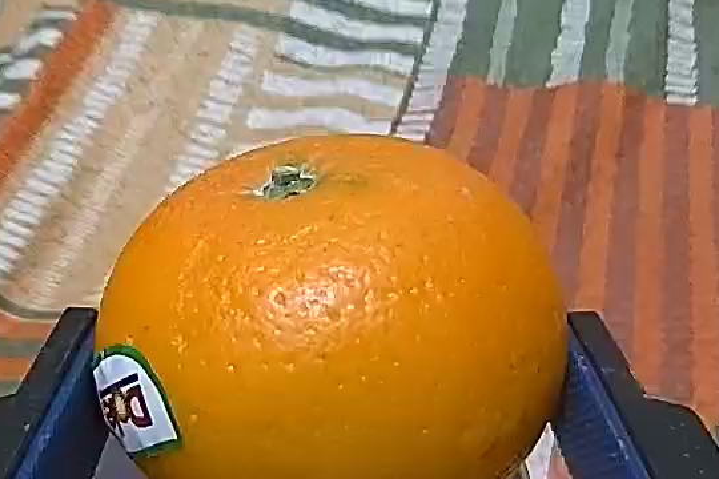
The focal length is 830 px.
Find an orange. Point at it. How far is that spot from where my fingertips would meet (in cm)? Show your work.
Where the fingertips would meet: pixel (332, 353), depth ≈ 12.9 cm
Orange: pixel (330, 334), depth ≈ 8.7 cm
Ahead = object depth - fingertip depth = 8.7 - 12.9 = -4.2 cm
Right of the fingertips ≈ -0.1 cm
Down from the fingertips ≈ -1.4 cm
Straight-line distance = √(ahead² + right² + down²) = √((-4.2)² + (-0.1)² + (-1.4)²) = 4.4 cm
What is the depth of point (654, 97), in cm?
38.9
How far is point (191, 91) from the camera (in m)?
0.430
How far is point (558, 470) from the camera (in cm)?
24.8
